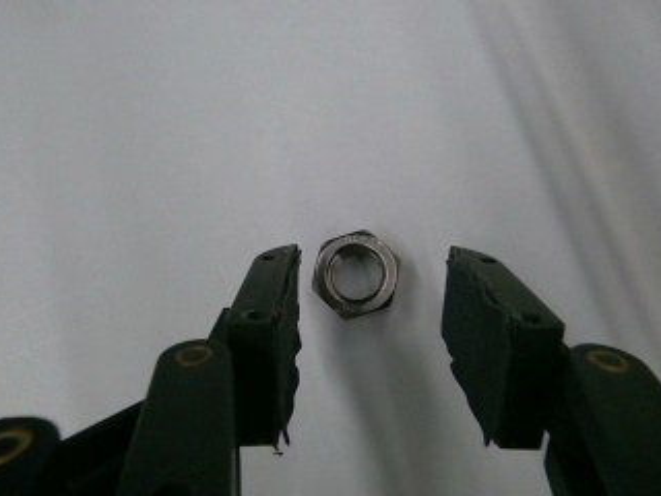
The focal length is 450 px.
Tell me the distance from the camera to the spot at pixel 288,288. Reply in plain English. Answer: Its depth is about 0.085 m.
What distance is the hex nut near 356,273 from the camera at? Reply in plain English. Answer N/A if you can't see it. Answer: About 0.128 m.
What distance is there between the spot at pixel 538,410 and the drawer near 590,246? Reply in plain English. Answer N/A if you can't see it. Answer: N/A
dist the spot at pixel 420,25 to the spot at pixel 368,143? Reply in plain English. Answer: Estimated: 0.042 m.
